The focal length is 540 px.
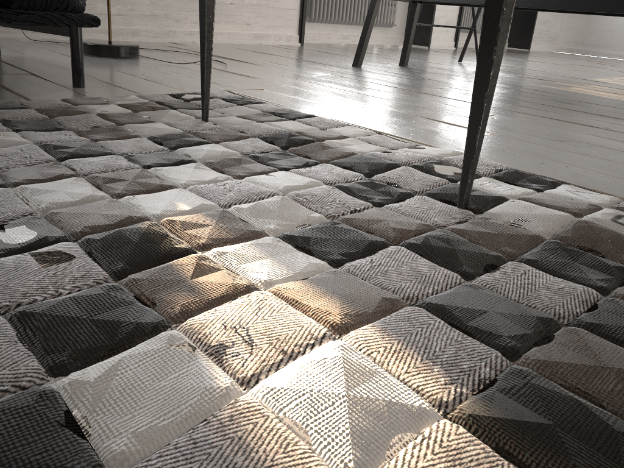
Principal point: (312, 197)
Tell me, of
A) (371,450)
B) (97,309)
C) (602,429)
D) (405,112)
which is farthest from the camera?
(405,112)

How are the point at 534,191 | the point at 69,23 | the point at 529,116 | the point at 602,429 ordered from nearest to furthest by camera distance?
the point at 602,429 < the point at 534,191 < the point at 69,23 < the point at 529,116

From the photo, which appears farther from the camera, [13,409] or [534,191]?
[534,191]

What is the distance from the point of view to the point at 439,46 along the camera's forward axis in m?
5.67

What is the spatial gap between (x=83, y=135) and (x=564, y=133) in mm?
1307

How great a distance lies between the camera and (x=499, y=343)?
470mm

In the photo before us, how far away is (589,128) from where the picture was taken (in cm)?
172

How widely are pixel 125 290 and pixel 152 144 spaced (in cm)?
58

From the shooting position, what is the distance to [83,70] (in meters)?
1.63

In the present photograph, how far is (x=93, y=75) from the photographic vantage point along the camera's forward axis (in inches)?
74.5

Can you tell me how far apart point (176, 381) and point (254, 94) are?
4.82 ft

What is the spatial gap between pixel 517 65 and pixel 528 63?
424mm

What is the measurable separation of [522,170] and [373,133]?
1.11 ft

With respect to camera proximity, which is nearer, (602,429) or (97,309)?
(602,429)

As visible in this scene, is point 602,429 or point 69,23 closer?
point 602,429

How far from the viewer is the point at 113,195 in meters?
0.75

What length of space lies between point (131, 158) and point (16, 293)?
0.49 metres

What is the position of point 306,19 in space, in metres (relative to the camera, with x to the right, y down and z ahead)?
(-0.05, -1.53, 4.63)

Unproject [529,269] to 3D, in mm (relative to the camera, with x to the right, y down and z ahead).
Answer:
(254, 84, 629)

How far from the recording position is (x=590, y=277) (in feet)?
2.02

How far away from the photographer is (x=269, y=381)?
40cm

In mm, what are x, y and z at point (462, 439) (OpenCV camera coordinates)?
(100, 161, 359)

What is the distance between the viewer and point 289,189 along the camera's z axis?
817 mm
